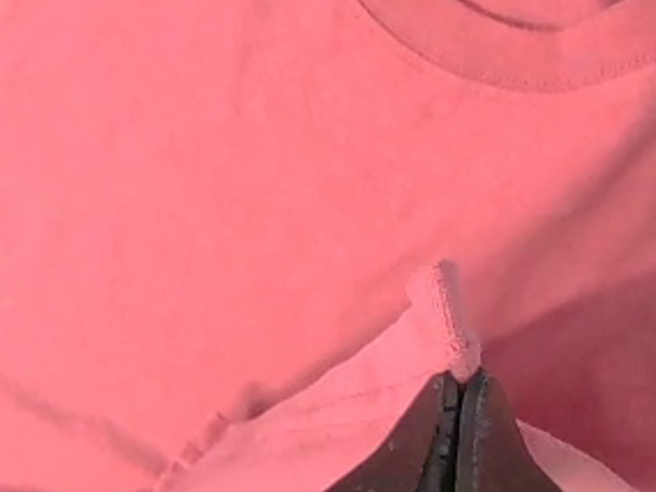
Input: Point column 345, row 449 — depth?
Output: 277 mm.
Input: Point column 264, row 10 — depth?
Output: 306 mm.
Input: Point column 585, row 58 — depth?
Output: 254 mm.
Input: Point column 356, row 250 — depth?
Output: 296 mm.
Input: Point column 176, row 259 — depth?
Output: 331 mm.
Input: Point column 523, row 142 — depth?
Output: 266 mm.
